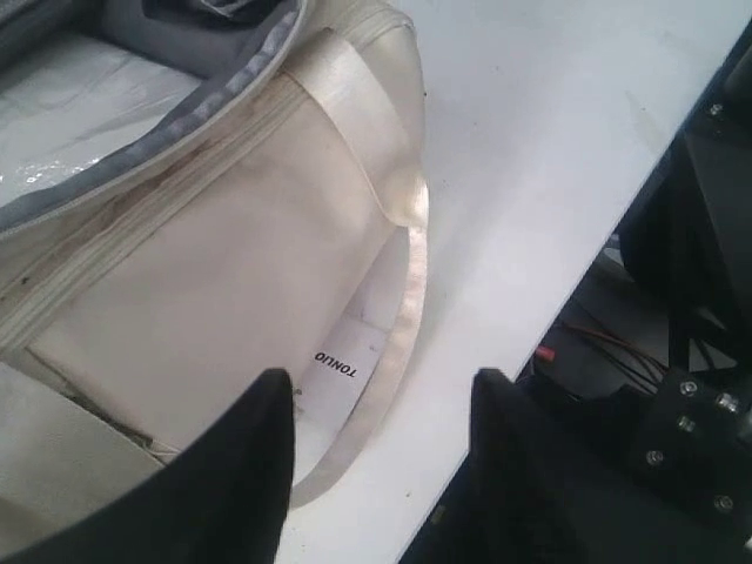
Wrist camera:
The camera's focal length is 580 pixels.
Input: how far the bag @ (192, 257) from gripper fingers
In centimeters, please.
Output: roughly 15 cm
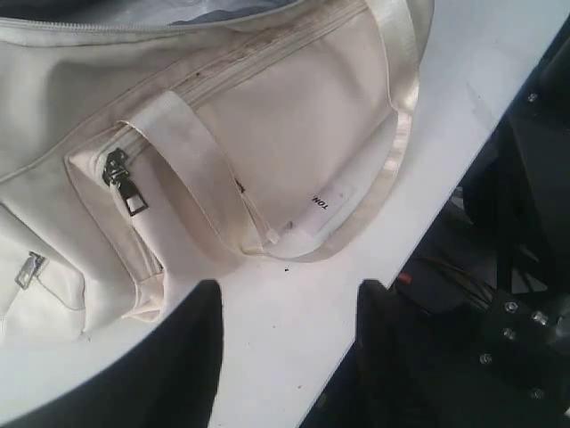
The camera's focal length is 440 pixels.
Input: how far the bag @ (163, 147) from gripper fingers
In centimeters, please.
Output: roughly 15 cm
